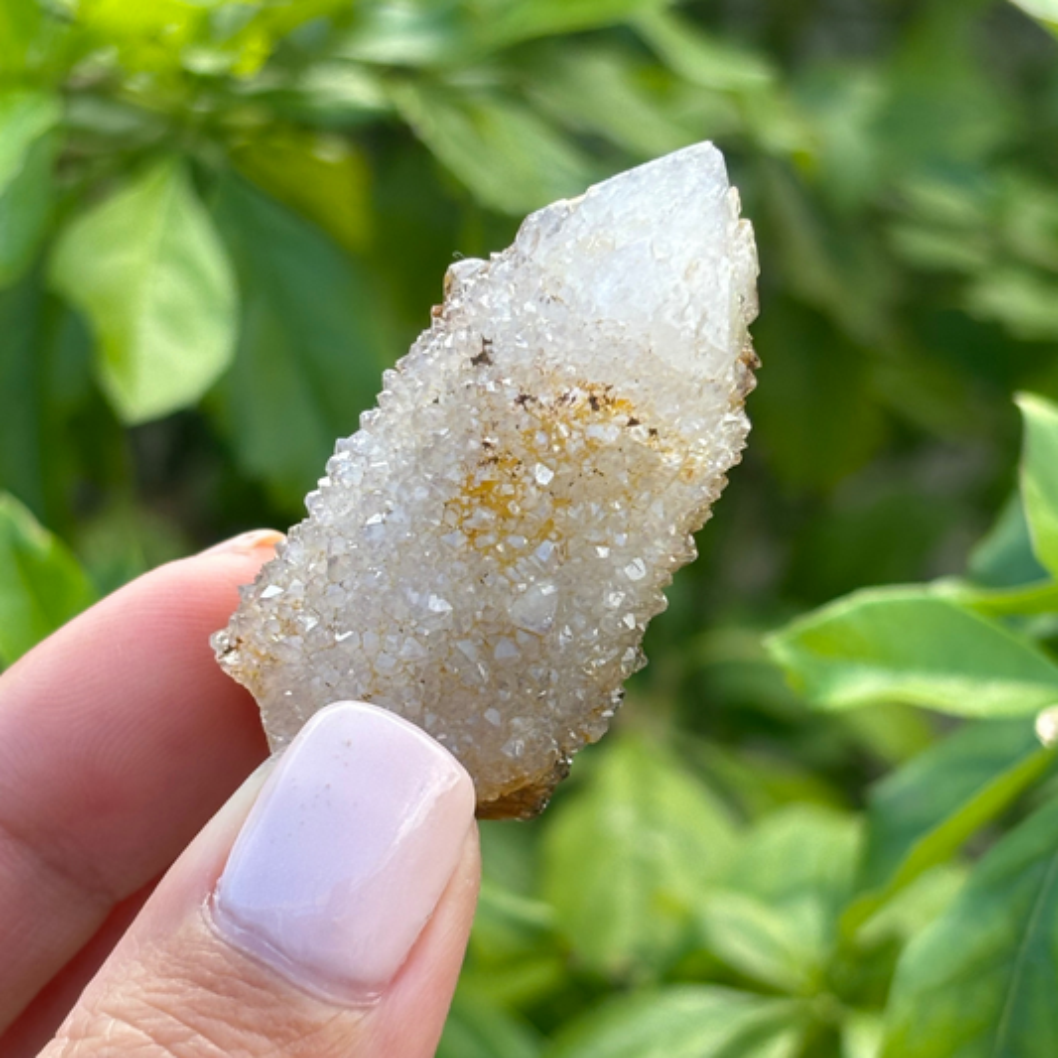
What's the camera's distance to the spirit quartz specimen at (523,483)?
A: 3 inches B: 7 inches C: 4 inches D: 2 inches
Answer:
C
